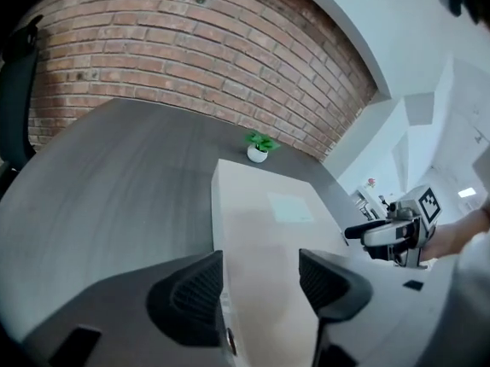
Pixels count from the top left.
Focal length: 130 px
Say the depth of the small potted plant near x=261, y=143. In inches, please. Answer in JSON.
Answer:
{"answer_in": 13.7}
To pick up the small potted plant near x=261, y=143, how wide is it across, in inches? Answer in JSON.
Answer:
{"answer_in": 3.1}
